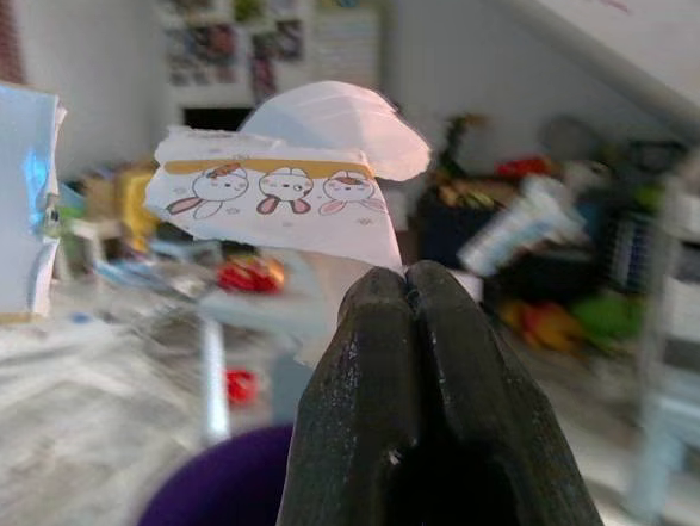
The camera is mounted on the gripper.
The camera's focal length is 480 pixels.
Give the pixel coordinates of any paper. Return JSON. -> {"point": [286, 196]}
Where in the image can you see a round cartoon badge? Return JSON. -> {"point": null}
